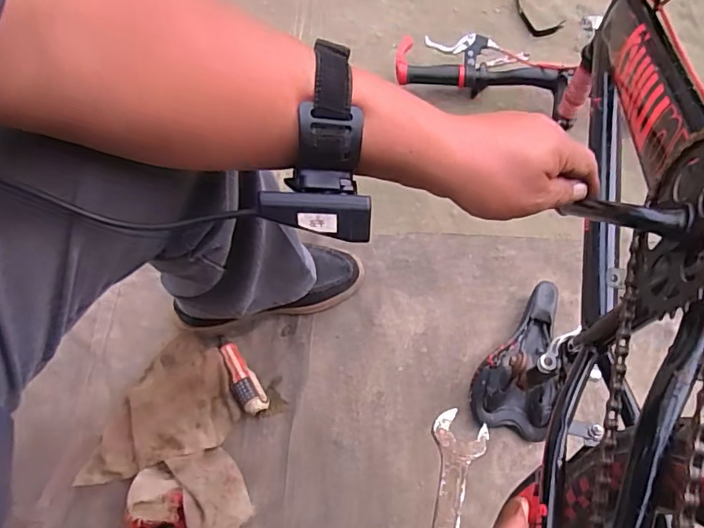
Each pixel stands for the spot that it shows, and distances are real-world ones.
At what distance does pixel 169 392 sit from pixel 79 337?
189 mm

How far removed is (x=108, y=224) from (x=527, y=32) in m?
0.879

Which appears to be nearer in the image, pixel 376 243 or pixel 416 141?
pixel 416 141

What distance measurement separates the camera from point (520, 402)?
68.5 cm

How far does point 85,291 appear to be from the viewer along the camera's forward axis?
1.346ft

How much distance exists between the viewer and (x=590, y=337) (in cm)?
46.6

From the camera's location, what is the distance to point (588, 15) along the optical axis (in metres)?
0.927

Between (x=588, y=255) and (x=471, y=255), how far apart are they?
294 millimetres

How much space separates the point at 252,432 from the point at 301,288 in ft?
0.721

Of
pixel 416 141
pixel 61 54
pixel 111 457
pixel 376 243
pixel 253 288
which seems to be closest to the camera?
pixel 61 54

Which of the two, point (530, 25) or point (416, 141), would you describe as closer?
point (416, 141)

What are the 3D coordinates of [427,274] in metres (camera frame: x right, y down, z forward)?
(0.121, 0.018, 0.804)

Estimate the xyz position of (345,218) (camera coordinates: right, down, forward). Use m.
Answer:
(-0.002, -0.027, 0.338)

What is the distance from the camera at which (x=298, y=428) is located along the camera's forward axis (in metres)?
0.731

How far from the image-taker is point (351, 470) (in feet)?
2.307

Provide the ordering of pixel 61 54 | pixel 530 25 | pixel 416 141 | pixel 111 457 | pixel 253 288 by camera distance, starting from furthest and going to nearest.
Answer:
1. pixel 530 25
2. pixel 111 457
3. pixel 253 288
4. pixel 416 141
5. pixel 61 54

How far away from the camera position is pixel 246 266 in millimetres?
602

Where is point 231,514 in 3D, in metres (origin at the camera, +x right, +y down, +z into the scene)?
(-0.150, 0.316, 0.646)

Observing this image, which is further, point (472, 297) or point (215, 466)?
point (472, 297)

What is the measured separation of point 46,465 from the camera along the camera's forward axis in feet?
2.354

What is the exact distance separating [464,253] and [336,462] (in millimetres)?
371

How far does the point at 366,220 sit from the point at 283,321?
48.5 centimetres

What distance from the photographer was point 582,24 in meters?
0.936
